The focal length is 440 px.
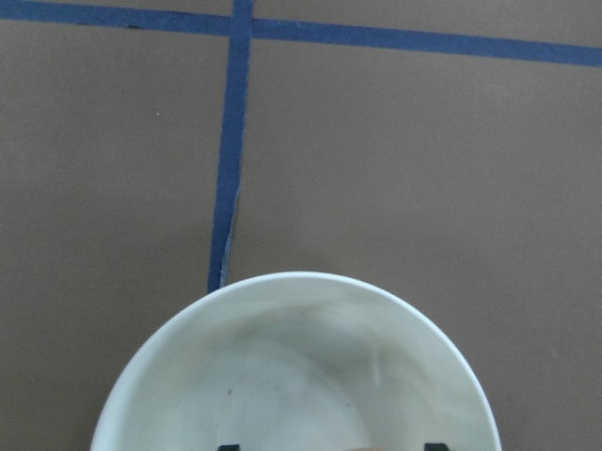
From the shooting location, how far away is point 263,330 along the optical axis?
175 mm

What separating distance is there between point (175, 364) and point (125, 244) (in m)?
0.054

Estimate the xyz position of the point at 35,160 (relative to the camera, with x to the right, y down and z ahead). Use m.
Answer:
(-0.112, -0.029, 0.183)

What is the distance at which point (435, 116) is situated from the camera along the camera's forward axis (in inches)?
7.72

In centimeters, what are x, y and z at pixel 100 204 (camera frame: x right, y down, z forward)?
(-8.4, -1.0, 18.2)

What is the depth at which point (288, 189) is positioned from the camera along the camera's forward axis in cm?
18.8

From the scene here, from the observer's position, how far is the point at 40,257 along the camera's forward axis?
177 millimetres

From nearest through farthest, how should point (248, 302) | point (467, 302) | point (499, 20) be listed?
point (248, 302) < point (467, 302) < point (499, 20)

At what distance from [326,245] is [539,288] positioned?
9.3cm

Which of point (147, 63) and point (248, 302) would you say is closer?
point (248, 302)

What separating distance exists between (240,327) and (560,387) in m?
0.135

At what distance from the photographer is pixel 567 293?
0.188 meters

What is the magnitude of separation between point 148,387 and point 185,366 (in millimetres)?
16

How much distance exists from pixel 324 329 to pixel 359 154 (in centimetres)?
7.6

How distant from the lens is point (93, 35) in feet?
0.633

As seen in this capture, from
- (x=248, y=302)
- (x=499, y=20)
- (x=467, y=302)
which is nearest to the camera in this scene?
(x=248, y=302)

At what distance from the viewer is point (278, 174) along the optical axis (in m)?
0.188

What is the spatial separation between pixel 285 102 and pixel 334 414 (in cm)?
13.4

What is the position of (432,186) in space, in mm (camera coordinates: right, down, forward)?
(57, -18, 191)

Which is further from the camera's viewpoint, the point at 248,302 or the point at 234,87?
the point at 234,87

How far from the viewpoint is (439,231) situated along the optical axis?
18.9 centimetres

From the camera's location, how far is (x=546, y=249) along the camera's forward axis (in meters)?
0.190
